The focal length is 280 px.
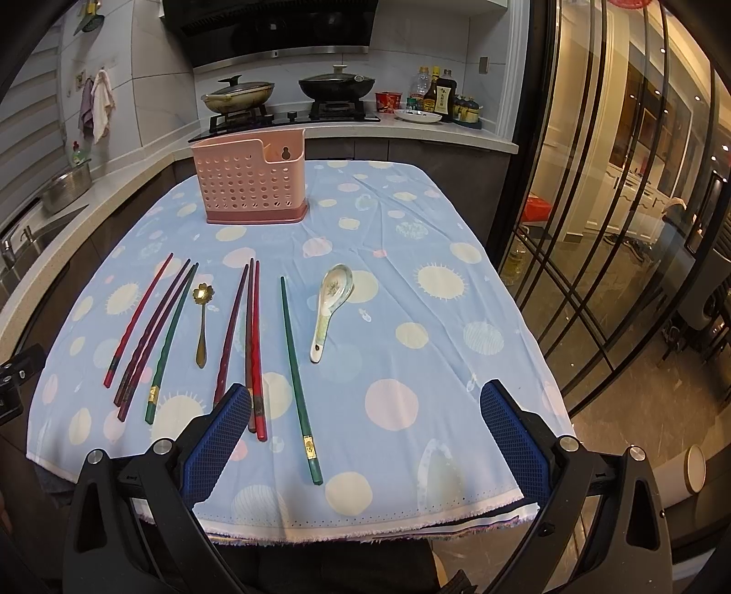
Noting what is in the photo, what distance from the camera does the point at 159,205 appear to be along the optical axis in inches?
19.95

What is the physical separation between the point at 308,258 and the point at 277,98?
51.81 inches

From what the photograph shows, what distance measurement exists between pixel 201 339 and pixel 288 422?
0.137m

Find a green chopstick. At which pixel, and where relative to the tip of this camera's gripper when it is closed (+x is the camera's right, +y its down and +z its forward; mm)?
[295,374], offset (-66, 24, 116)

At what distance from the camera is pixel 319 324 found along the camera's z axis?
28.6cm

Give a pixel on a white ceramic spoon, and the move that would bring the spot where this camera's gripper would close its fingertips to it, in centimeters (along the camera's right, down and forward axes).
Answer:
[330, 306], offset (-4.1, -3.7, 17.8)

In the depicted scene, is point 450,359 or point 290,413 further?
point 450,359

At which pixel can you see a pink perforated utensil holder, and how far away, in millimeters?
[250,185], 387 millimeters

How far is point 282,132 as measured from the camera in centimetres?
37.8

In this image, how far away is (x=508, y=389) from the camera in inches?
9.59

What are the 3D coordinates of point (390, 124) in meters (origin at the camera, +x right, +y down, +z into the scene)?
(0.084, -0.657, 0.863)

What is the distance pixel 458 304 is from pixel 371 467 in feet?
0.684

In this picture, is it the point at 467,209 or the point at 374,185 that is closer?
the point at 374,185

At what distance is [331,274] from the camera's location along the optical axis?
0.315m

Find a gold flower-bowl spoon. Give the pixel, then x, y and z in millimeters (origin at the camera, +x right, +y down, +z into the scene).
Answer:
(201, 320), at (-188, 15, 283)

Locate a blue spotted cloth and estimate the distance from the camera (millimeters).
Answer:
(411,293), 331 millimeters

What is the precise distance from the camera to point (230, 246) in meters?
0.383

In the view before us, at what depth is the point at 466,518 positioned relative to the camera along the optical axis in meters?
0.164

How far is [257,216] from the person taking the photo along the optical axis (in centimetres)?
42.8

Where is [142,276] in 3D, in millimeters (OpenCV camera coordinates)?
(-344, -47, 330)

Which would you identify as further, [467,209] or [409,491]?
[467,209]

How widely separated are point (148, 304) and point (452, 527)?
417 millimetres
